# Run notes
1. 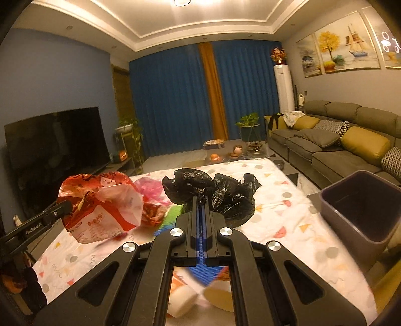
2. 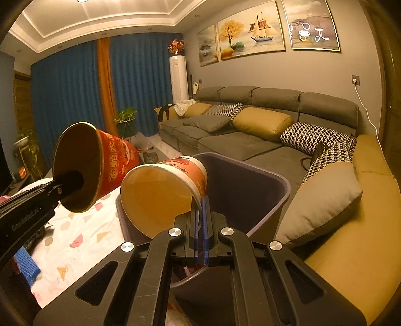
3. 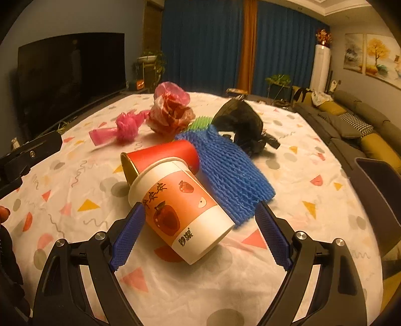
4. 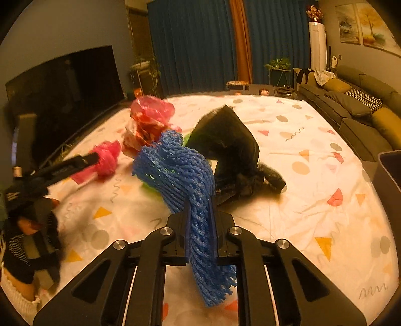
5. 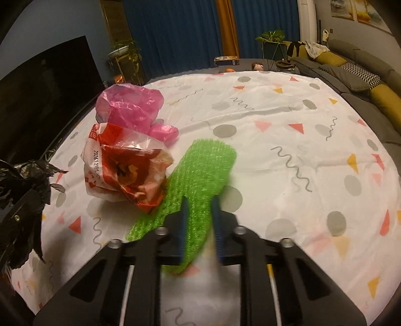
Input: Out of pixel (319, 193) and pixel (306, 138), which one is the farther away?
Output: Pixel (306, 138)
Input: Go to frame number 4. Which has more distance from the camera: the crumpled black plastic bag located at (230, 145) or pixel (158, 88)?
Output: Pixel (158, 88)
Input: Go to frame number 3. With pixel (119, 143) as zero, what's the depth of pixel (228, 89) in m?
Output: Around 1.38 m
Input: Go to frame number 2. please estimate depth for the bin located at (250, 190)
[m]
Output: Around 0.26 m
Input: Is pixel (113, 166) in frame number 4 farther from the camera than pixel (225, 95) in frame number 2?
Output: Nope
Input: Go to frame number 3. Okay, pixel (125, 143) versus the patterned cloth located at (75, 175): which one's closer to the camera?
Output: The patterned cloth located at (75, 175)
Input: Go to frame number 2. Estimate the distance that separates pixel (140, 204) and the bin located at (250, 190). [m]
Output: Around 0.20 m
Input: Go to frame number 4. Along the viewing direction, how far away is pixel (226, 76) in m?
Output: Around 2.72 m
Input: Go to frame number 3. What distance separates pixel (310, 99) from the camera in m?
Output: Around 1.97 m
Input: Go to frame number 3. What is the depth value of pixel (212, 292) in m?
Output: Around 0.10 m
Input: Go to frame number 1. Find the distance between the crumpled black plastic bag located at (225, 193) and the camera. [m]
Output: Around 0.14 m
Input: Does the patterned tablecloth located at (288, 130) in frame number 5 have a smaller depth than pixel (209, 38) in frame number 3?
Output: Yep
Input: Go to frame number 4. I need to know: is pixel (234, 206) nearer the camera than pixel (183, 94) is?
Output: Yep
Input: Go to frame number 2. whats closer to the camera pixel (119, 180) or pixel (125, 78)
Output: Pixel (119, 180)
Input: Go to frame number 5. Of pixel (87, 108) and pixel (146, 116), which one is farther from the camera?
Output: Pixel (87, 108)
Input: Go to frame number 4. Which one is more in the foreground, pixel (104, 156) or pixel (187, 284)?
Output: Pixel (187, 284)
